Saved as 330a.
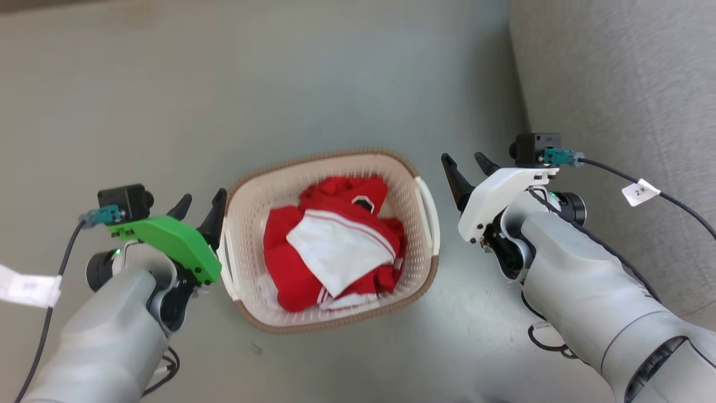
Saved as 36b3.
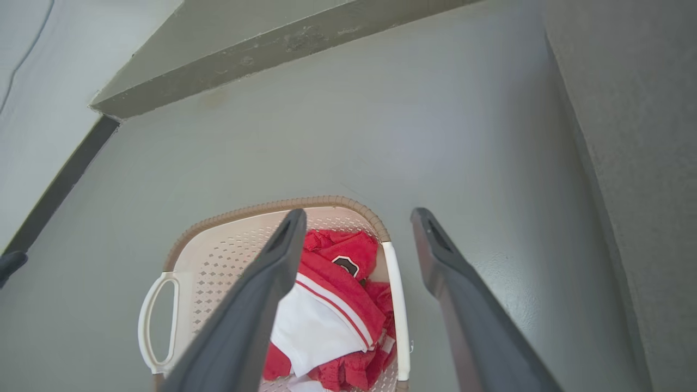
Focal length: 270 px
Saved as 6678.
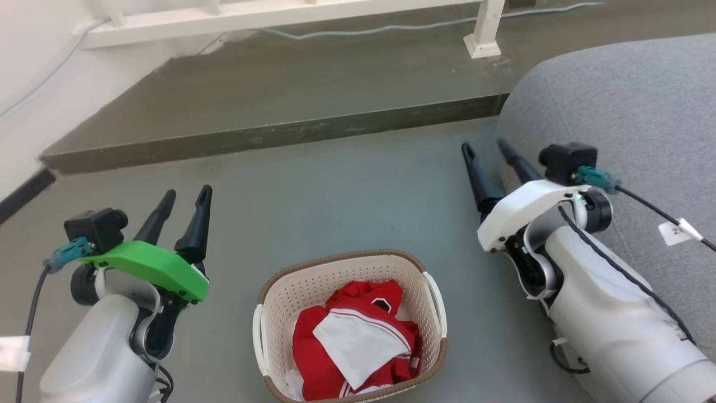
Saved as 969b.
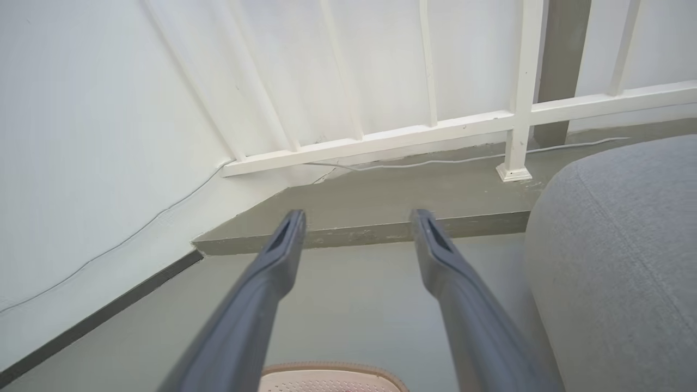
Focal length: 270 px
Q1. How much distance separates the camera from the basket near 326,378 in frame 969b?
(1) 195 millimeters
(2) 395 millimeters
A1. 2

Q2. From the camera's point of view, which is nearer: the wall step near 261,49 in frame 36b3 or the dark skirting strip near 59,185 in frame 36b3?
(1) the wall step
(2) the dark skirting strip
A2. 1

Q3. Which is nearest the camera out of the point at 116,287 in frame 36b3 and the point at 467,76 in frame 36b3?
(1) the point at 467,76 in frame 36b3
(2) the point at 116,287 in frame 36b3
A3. 1

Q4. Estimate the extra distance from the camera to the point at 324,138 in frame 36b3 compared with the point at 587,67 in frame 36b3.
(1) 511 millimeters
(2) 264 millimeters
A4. 2

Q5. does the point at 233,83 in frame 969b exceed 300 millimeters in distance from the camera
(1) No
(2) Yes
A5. 2

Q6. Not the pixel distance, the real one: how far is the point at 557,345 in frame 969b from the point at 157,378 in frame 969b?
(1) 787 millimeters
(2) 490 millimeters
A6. 1

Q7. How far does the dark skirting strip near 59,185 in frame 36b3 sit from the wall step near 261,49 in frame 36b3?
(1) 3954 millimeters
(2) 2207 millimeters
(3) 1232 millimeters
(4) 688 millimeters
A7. 4

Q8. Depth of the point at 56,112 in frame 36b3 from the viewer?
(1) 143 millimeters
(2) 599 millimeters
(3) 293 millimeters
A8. 2

